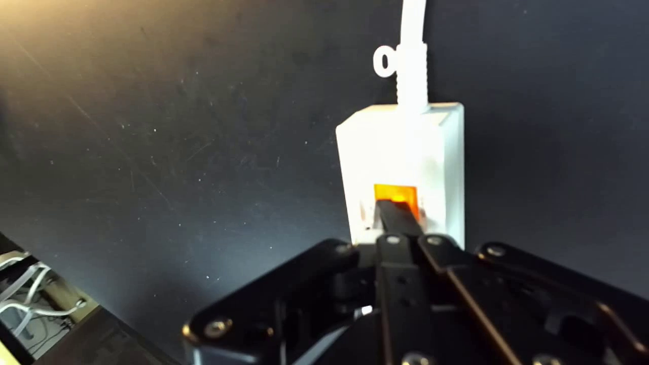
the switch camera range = 17.7 cm
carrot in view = No
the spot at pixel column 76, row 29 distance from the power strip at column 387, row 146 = 30.4 cm
